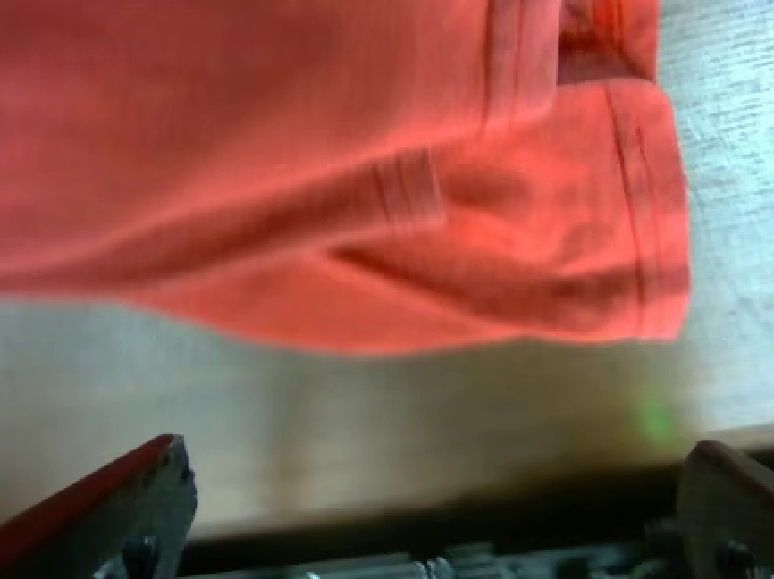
**Does the ribbed red cloth at pixel (304, 140) appear on the right-hand side relative to the gripper?
Options: Yes | No**
No

**120 mm forward along the gripper axis — would that still leave it short of the ribbed red cloth at pixel (304, 140)?
Options: No | Yes**
No

**Based on the wrist camera, what up or down move of the end effector aligns it with the ribbed red cloth at pixel (304, 140)?
Options: up 40 mm | down 40 mm**
up 40 mm

